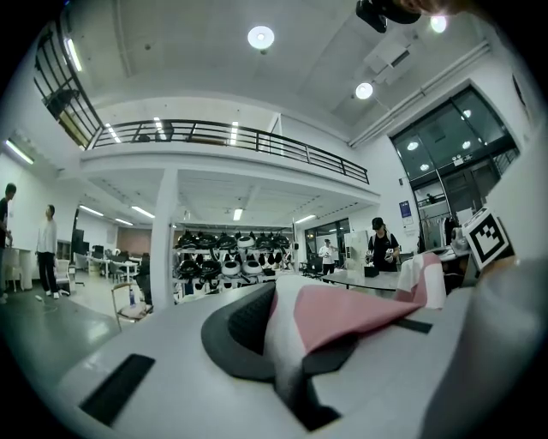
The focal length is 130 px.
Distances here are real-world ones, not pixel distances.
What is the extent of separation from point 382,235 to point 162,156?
364.2 cm

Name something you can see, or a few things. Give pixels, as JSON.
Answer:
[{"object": "cloth", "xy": [342, 311]}]

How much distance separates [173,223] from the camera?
1563mm

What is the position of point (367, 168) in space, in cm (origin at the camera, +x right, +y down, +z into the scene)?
(341.0, -184.4, 402.4)

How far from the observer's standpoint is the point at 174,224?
1589 mm

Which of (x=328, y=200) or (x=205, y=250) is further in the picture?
(x=328, y=200)

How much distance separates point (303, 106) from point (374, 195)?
362.4 centimetres

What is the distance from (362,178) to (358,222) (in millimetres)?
1585

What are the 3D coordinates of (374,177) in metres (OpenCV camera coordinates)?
(3.483, -1.422, 3.795)

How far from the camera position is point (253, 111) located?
13.474 ft

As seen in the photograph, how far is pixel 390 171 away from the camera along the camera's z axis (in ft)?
10.709

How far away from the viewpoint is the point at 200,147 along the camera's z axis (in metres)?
1.760

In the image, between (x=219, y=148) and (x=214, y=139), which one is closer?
(x=219, y=148)

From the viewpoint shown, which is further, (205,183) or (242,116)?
(242,116)

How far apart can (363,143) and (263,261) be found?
5.590m

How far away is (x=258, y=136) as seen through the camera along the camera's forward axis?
252.7 centimetres

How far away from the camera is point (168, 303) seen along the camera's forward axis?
1.242 m

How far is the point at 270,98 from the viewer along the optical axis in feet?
9.470
